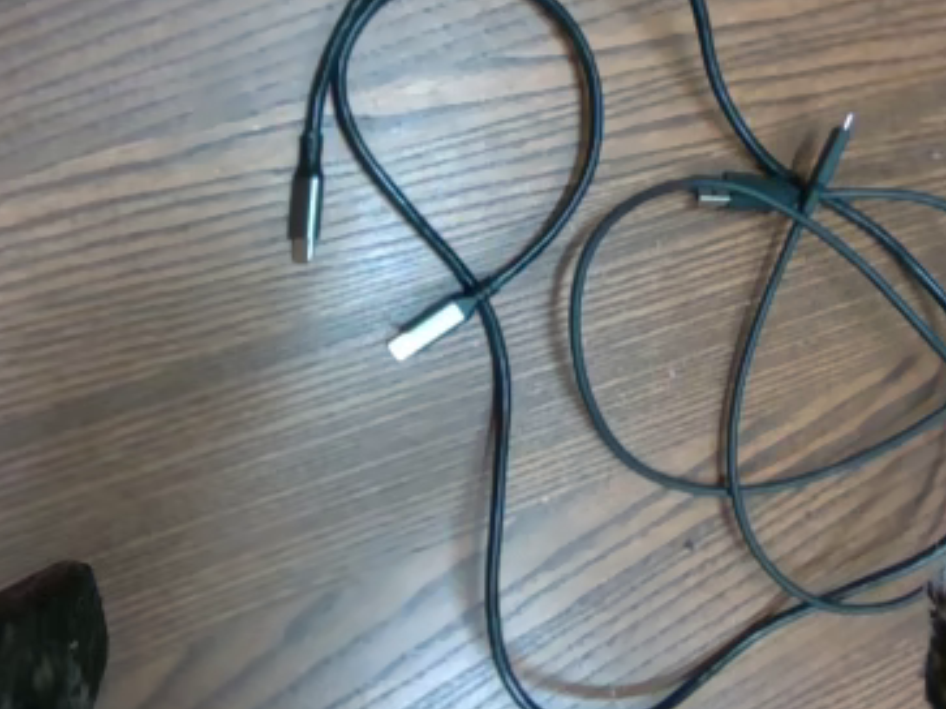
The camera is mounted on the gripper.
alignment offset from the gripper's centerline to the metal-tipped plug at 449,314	Left: 2.8 cm / down: 5.8 cm.
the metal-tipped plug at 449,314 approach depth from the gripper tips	19.7 cm.
